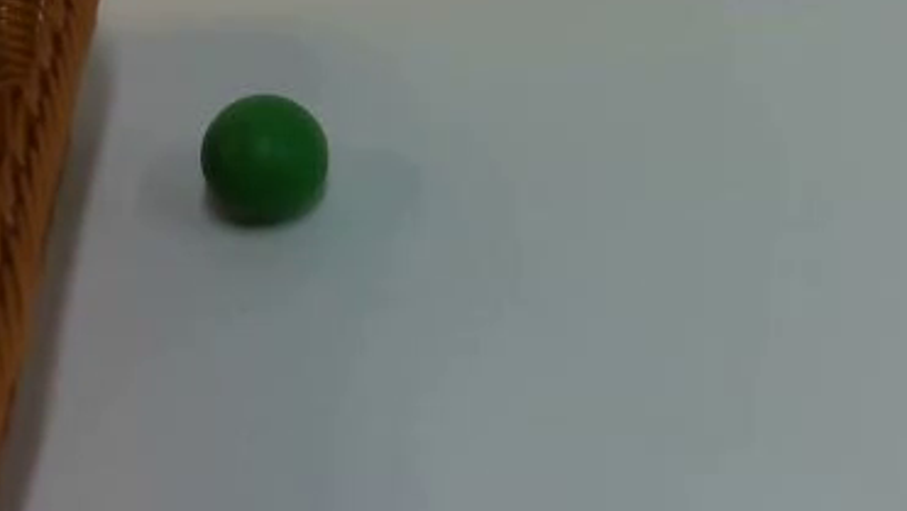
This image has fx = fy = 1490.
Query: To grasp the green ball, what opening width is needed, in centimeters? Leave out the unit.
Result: 4.3
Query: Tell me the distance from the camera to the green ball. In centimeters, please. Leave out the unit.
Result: 51.9
